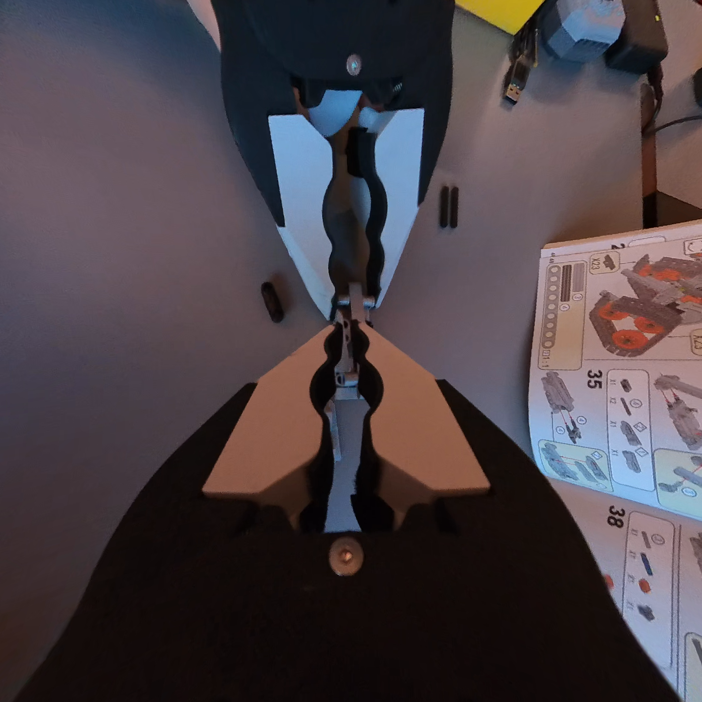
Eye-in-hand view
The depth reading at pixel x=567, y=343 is 8 inches.
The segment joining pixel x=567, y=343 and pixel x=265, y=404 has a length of 9 inches.
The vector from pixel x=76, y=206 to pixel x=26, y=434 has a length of 5 inches.
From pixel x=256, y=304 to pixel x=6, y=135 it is 6 inches.
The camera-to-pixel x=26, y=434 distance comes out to 6 inches.
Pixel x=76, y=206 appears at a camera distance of 6 inches.
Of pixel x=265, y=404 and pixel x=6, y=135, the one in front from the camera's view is pixel x=265, y=404.
